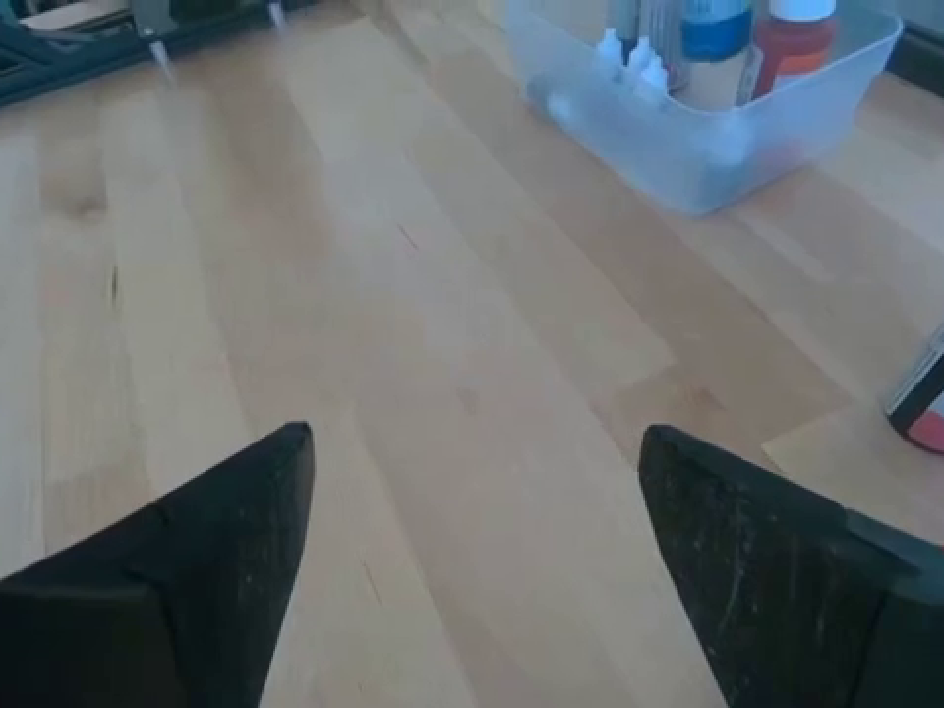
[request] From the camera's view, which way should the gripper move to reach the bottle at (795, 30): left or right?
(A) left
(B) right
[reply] (B)
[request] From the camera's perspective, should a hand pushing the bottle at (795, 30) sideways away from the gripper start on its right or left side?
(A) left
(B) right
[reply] (A)
